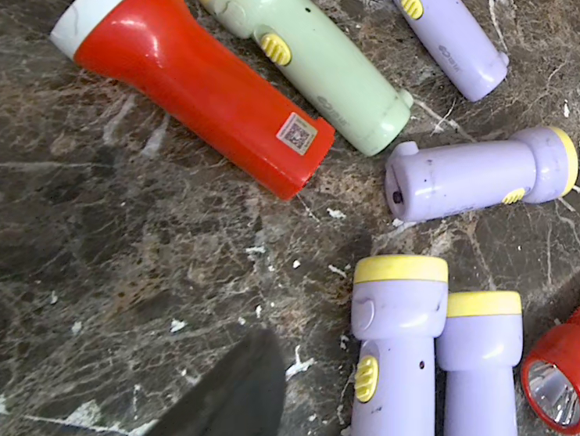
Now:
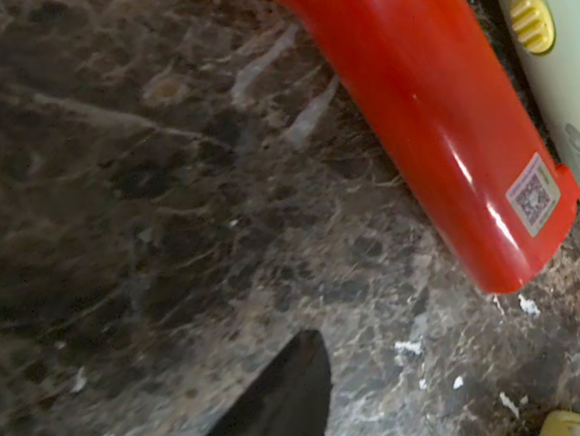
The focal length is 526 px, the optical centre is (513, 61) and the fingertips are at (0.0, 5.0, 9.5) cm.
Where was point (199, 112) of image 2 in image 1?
[86, 152]
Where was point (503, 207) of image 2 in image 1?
[275, 144]
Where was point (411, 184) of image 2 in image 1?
[232, 160]
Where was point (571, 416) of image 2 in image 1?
[372, 256]
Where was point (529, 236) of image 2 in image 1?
[299, 155]
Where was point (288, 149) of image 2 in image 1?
[146, 159]
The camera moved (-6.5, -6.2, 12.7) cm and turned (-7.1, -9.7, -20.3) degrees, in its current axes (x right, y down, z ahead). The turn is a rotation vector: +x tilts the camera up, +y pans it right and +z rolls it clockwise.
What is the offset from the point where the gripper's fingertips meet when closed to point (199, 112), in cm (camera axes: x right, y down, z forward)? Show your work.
Match in image 1: (86, 152)
Lens distortion: small
With the camera's turn undone = (86, 152) rotated by (7.1, 9.7, 20.3) degrees = (221, -41)
Parallax in y = -41 - 112 = -153 px
Pixels from centre = -41 - 61 = -102 px
Depth = (focal length * move down - pixels from centre * move ahead) / parallax = (526 * (-6.2) - (-102) * 12.7) / (-153) = (-3261.2 - (-1295.4)) / (-153) = -1965.8 / (-153) = 12.8 cm
Right of the camera = (x - centre x) * depth / focal length = (199 - 513) * 12.8 / 526 = -7.6 cm
Down from the camera = (y - centre y) * depth / focal length = (112 - 61) * 12.8 / 526 = 1.2 cm
From the fingertips = (right, down, depth) - fingertips = (-7.6, 1.2, 12.8) - (0.0, 5.0, 9.5) = (-7.6, -3.8, 3.3) cm
Would the fingertips close on that exact spot? no
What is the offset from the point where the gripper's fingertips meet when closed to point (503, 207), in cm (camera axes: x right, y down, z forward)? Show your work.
Match in image 1: (275, 144)
Lens distortion: small
With the camera's turn undone = (275, 144) rotated by (7.1, 9.7, 20.3) degrees = (373, 9)
Parallax in y = 9 - 207 = -198 px
Pixels from centre = 9 - 61 = -52 px
Depth = (focal length * move down - pixels from centre * move ahead) / parallax = (526 * (-6.2) - (-52) * 12.7) / (-198) = (-3261.2 - (-660.4)) / (-198) = -2600.8 / (-198) = 13.1 cm
Right of the camera ~ -0.3 cm
Down from the camera ~ 3.4 cm
From the fingertips = (right, down, depth) - fingertips = (-0.3, 3.4, 13.1) - (0.0, 5.0, 9.5) = (-0.3, -1.6, 3.6) cm
Would the fingertips close on that exact spot? no
